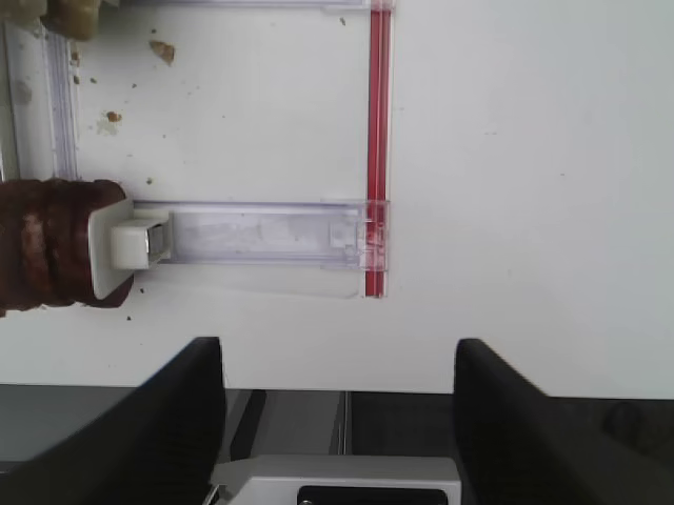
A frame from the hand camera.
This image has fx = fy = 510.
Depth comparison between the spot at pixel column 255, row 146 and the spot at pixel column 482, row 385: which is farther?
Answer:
The spot at pixel column 255, row 146.
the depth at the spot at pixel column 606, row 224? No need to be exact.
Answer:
About 0.28 m.
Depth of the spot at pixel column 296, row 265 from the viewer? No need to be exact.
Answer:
About 0.28 m.
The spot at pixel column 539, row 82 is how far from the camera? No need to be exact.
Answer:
About 0.26 m.
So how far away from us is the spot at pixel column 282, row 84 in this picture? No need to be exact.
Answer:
About 0.26 m.
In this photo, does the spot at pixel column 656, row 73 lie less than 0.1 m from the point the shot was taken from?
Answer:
No.
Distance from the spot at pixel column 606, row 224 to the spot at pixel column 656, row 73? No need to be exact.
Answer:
About 0.08 m.
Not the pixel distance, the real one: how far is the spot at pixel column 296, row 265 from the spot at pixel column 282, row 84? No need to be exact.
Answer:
About 0.10 m.
